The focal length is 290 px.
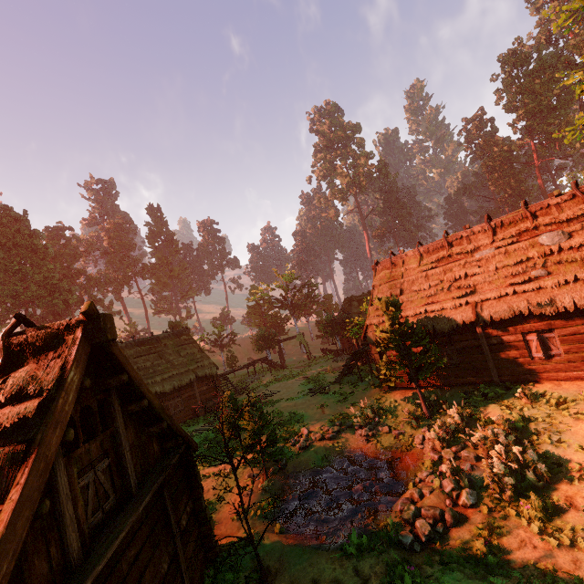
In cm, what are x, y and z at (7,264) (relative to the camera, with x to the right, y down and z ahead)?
(-3699, -362, 3800)

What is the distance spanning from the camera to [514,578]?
6250 mm

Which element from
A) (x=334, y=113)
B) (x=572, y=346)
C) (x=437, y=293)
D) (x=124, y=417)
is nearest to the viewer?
(x=124, y=417)

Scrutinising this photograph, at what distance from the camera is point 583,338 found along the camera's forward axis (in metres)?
11.7

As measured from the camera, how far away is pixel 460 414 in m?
12.6

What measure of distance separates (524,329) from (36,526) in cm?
1659

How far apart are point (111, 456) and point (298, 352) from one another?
4260 cm

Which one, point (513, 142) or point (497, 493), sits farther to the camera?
point (513, 142)

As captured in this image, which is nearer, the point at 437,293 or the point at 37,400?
the point at 37,400

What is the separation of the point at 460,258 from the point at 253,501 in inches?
622

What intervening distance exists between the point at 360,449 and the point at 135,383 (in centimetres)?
1138

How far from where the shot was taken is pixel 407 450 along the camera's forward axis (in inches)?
513

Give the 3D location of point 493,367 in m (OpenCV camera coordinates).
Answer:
(9.55, 3.57, 13.86)

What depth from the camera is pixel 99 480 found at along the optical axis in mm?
5930

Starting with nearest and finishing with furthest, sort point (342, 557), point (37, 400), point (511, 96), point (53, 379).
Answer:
1. point (37, 400)
2. point (53, 379)
3. point (342, 557)
4. point (511, 96)

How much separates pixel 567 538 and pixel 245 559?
27.5 feet

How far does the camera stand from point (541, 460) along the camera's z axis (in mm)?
8789

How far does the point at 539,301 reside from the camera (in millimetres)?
12070

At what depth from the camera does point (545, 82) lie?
54031mm

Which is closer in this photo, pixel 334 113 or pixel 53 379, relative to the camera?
pixel 53 379

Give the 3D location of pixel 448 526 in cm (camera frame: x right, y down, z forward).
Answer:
(438, 657, 816)

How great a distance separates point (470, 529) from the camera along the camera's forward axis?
7914 millimetres

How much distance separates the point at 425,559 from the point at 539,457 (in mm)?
5281
